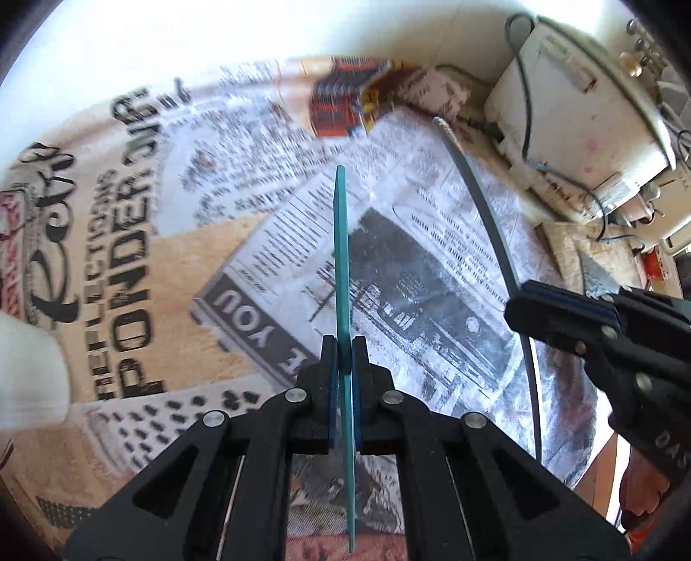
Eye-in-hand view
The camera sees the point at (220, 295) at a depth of 16 cm.
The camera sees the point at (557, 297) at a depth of 8 cm.
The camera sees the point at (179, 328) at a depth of 15 cm.
